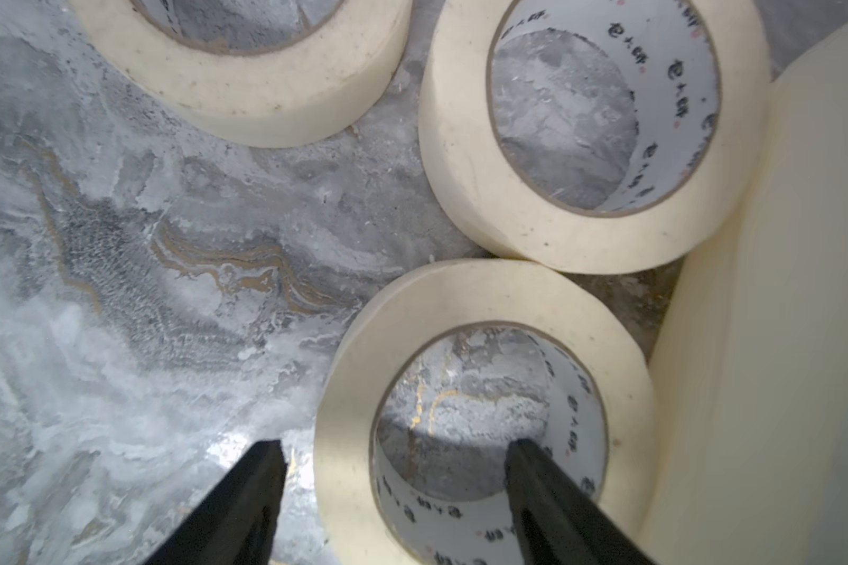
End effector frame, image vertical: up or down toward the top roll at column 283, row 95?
Up.
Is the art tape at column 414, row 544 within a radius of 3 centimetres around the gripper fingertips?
No.
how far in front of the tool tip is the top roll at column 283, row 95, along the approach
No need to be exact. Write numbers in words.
Six centimetres.
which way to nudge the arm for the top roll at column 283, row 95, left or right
Left.
